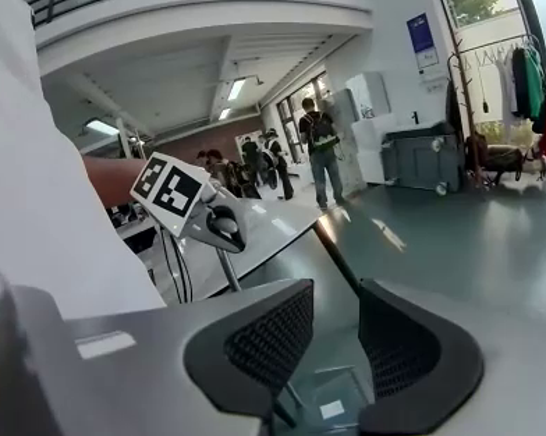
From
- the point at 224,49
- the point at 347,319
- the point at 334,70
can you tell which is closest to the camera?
the point at 347,319

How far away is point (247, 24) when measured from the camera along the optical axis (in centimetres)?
155.7

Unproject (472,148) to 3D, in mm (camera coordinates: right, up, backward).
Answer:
(1949, 636, -1387)

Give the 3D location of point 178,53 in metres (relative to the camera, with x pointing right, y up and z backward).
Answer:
(-1.299, 1.906, -2.150)

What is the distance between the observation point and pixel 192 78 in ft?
9.76

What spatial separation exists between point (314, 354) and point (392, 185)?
2.38 meters

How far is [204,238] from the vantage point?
1.166 feet

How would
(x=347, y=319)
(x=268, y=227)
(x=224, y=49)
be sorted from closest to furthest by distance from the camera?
(x=268, y=227) < (x=347, y=319) < (x=224, y=49)

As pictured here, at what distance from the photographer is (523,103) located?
74.9 centimetres

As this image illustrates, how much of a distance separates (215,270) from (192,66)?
309.5 centimetres

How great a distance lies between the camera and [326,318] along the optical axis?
47.52 inches

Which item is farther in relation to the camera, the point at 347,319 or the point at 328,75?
the point at 328,75

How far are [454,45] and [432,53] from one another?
0.28 meters

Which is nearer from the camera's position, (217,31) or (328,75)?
(217,31)

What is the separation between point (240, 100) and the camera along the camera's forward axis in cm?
416.3

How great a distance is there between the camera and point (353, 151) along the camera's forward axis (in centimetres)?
297.6

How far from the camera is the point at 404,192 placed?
218.9cm

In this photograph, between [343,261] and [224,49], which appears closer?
[343,261]

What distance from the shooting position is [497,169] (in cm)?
127.3

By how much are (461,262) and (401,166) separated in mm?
1626

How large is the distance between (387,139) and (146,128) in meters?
4.86

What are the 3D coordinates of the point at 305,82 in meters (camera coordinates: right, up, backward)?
(0.559, 2.839, -3.864)

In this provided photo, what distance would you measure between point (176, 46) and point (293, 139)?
2940 mm
